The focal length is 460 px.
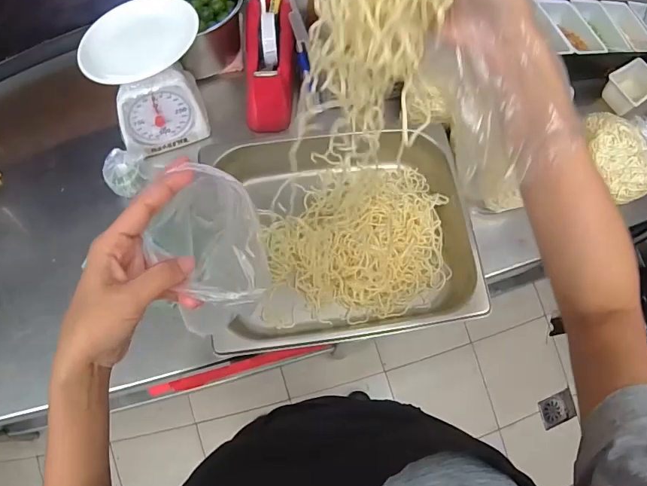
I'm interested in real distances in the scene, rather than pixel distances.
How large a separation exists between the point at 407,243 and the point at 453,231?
0.230 ft

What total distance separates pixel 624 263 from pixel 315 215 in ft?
1.263

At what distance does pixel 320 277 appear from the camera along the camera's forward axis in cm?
56.1

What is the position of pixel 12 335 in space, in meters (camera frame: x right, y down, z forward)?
(-0.443, 0.122, 0.539)

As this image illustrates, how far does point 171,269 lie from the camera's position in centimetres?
28.6

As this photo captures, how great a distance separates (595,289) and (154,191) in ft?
1.030

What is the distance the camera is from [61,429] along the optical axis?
0.889 ft

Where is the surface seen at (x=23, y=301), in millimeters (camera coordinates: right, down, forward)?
(-424, 75, 551)

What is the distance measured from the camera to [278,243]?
1.869 ft

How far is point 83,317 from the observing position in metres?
0.262

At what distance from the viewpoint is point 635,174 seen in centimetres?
59.0

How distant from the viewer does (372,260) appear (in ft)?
1.778

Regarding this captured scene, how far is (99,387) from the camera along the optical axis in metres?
0.290

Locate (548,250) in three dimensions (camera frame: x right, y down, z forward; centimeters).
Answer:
(15.5, 0.4, 29.4)

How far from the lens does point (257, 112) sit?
0.601 m
